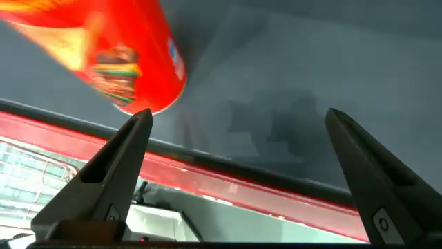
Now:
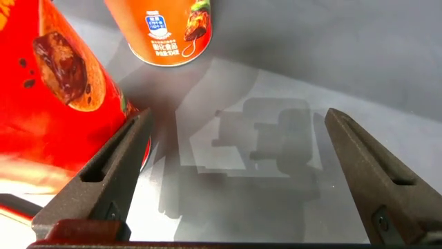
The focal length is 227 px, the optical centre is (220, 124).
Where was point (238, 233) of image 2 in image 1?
[237, 112]
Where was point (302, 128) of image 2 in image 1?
[283, 37]
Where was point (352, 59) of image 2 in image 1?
out of view
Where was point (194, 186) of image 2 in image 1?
[200, 84]
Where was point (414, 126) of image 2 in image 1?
[374, 27]
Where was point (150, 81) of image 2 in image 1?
hidden
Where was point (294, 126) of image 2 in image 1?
[276, 36]
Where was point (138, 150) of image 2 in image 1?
on the gripper
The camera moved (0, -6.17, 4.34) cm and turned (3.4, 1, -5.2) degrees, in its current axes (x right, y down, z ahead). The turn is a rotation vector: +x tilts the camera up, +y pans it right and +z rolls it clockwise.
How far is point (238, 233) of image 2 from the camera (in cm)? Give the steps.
In image 1: (237, 112)
Lens distortion: small
Corrected for the turn = (237, 112) rotated by (-3.4, -1, 5.2) degrees = (233, 127)
Disparity in y = 127 - 233 = -106 px
Pixels from centre = 127 - 124 = 3 px
Depth = (focal length * move down - pixels from centre * move ahead) / disparity = (227 * (-6.17) - 3 * 4.34) / (-106) = (-1400.59 - 13.02) / (-106) = -1413.61 / (-106) = 13.3 cm
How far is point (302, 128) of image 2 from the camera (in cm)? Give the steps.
In image 1: (283, 37)
Lens distortion: small
Corrected for the turn = (283, 37) rotated by (-3.4, -1, 5.2) degrees = (284, 58)
Disparity in y = 58 - 128 = -70 px
Pixels from centre = 58 - 124 = -66 px
Depth = (focal length * move down - pixels from centre * move ahead) / disparity = (227 * (-6.17) - (-66) * 4.34) / (-70) = (-1400.59 - (-286.44)) / (-70) = -1114.15 / (-70) = 15.9 cm
